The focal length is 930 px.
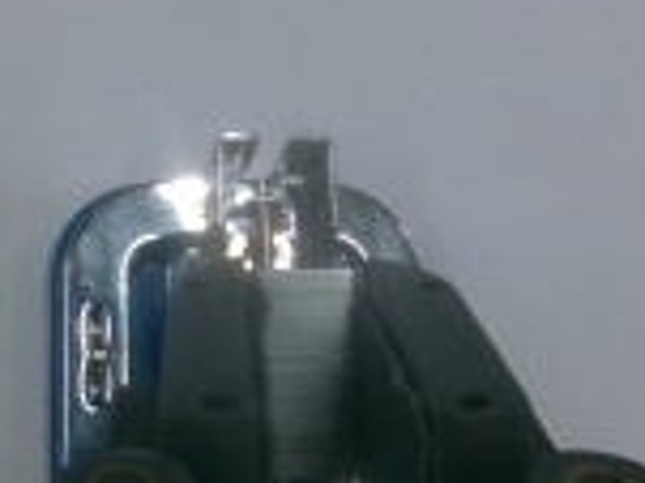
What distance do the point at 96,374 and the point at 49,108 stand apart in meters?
0.055

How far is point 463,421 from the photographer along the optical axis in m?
0.075

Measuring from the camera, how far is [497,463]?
0.248 ft

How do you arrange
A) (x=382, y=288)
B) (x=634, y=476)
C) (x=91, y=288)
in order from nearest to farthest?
(x=634, y=476)
(x=382, y=288)
(x=91, y=288)

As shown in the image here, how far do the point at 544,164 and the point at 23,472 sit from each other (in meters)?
0.102

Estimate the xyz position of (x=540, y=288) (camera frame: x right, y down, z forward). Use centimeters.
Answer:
(3.6, 0.8, 16.1)

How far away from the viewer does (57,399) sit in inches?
5.08

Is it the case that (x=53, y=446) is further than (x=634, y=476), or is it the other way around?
(x=53, y=446)

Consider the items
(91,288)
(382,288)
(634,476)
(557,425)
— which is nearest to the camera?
(634,476)

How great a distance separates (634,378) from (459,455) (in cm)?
9.3

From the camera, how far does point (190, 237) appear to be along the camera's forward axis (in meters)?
0.131

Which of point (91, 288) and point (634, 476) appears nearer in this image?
point (634, 476)

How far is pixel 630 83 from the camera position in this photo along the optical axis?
179mm

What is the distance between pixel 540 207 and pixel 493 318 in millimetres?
23

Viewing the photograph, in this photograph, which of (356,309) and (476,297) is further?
(476,297)

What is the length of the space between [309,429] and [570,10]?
117mm

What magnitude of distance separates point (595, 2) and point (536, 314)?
64mm

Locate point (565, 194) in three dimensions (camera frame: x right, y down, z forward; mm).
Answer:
(42, -8, 168)

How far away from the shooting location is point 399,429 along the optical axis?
0.268 feet

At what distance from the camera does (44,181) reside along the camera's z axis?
0.487 ft

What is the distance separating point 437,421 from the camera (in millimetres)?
75

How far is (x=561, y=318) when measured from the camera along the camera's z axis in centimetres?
16.0

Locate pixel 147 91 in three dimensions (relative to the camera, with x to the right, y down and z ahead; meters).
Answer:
(-0.030, -0.025, 0.158)
